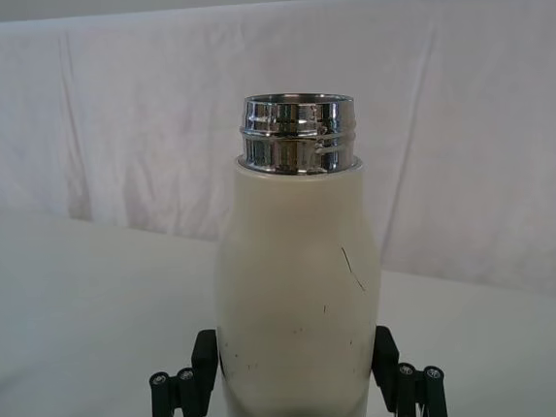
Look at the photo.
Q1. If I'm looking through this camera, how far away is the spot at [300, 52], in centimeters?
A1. 46.9 cm.

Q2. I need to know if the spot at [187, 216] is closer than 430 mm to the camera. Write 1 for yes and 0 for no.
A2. 0

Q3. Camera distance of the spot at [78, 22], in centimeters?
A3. 57.9 cm.

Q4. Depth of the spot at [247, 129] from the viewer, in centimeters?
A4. 12.7 cm.

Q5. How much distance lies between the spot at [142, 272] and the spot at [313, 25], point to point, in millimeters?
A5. 362 mm.

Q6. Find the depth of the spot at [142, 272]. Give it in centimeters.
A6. 46.5 cm.

